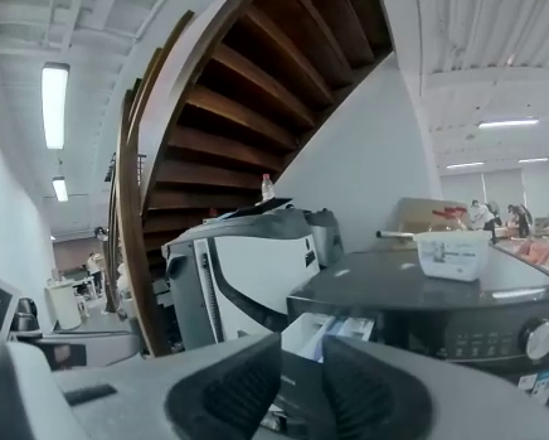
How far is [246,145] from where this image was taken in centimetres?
155.7

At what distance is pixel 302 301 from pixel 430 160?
1847mm

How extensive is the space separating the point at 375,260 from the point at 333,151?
1.36 metres

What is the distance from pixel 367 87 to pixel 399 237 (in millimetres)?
1459

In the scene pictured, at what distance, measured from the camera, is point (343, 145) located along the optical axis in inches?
63.92

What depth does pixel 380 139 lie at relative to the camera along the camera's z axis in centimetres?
145.8

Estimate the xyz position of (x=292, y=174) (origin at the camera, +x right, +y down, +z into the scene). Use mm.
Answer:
(176, -456, 1890)

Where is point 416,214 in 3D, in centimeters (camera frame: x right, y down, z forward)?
(105.7, -6.5, 119.5)

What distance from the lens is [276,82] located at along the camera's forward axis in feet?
4.05

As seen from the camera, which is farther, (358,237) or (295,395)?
(358,237)

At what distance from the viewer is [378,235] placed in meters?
0.83

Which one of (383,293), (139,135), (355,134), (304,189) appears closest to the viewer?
(383,293)

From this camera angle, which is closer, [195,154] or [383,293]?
[383,293]

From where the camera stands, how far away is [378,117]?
1447 millimetres

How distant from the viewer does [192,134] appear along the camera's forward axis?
1.18 meters

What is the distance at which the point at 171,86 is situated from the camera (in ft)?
3.25

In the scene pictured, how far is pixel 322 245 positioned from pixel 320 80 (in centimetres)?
132.9

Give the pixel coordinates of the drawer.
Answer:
(322, 329)
